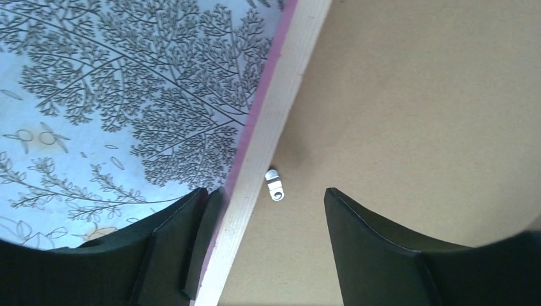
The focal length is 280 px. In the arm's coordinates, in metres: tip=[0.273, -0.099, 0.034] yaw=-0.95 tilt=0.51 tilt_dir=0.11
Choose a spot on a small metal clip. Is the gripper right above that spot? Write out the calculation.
Small metal clip: pixel (271, 175)
Where the gripper would land: (263, 182)
Offset right in the picture: about 0.008 m
Offset up in the picture: about -0.003 m
Picture right, in the arm's axes = (cos(yaw), sin(yaw)) = (cos(-0.95), sin(-0.95)) = (0.582, -0.813)
Picture up, in the arm's axes = (-sin(yaw), cos(yaw)) = (0.813, 0.582)
Move = offset right * picture right + offset up * picture up = 0.008 * (0.582, -0.813) + (-0.003) * (0.813, 0.582) = (0.002, -0.008) m
Goal = tip + move = (0.273, -0.099) + (0.002, -0.008) = (0.275, -0.107) m
Distance to move = sqrt(0.002^2 + (-0.008)^2) = 0.008 m
Lined up (within 0.02 m)? 0.008 < 0.02, so yes
